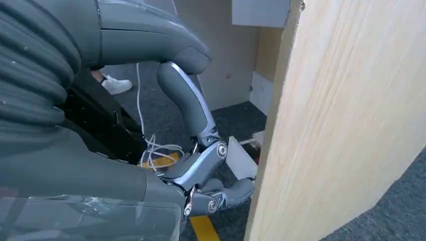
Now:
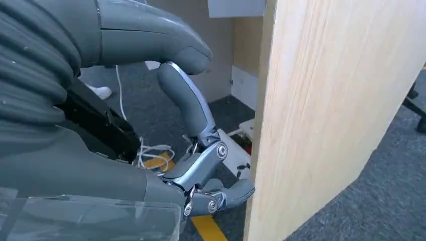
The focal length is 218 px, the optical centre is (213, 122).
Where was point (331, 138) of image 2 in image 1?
[347, 166]
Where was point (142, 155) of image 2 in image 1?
[152, 153]
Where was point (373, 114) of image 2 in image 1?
[399, 144]
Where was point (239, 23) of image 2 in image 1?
[265, 29]
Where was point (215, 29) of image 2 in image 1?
[239, 33]
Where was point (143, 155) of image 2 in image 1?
[154, 154]
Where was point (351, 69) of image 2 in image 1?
[379, 96]
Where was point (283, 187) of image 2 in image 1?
[288, 211]
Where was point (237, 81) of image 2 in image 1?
[257, 88]
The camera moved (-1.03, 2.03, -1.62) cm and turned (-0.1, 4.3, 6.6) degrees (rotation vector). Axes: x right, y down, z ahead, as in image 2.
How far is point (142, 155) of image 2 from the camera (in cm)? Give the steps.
Match in image 1: (152, 153)
Lens distortion: small
Without the rotation = (152, 153) rotated by (0.1, -4.3, -6.6) degrees = (138, 161)
Parallax in y = 161 - 155 = 6 px, too small to triangulate
Depth ≈ 88.8 cm
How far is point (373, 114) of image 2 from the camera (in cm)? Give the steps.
Match in image 1: (399, 144)
Lens distortion: small
Without the rotation = (399, 144) rotated by (0.1, -4.3, -6.6) degrees = (374, 123)
Parallax in y = 123 - 114 = 9 px, too small to triangulate
Depth ≈ 51.5 cm
